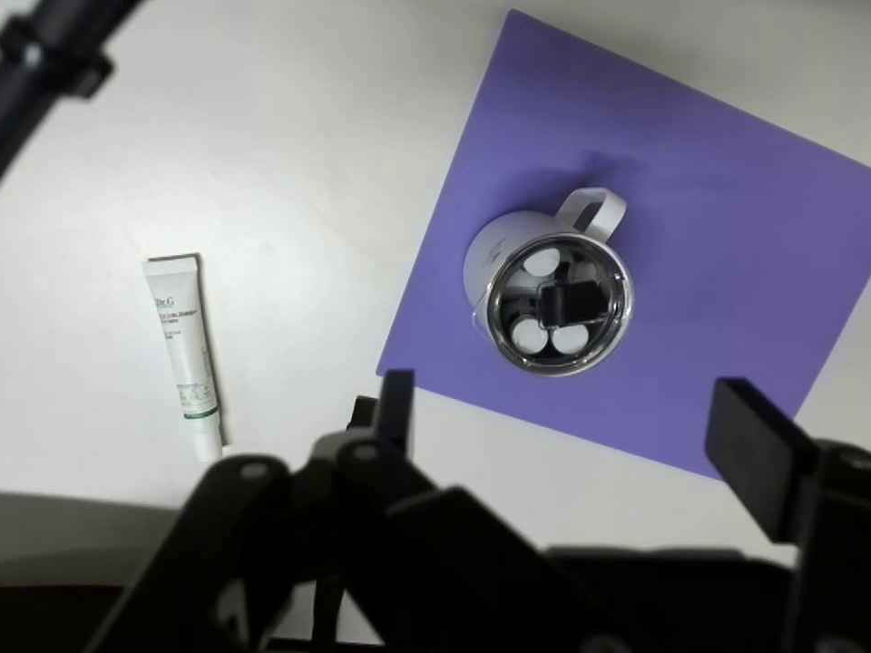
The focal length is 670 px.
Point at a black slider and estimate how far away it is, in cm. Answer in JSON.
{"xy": [576, 302], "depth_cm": 38.7}
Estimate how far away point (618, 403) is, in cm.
51.3
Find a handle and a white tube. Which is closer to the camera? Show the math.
Handle: pixel (609, 219), depth ≈ 38.4 cm
White tube: pixel (178, 344), depth ≈ 44.4 cm
Depths: 38.4 < 44.4
Closer: handle
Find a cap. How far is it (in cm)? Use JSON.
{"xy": [209, 443], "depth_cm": 46.8}
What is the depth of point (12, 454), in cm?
47.3
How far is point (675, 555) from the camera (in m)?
0.098
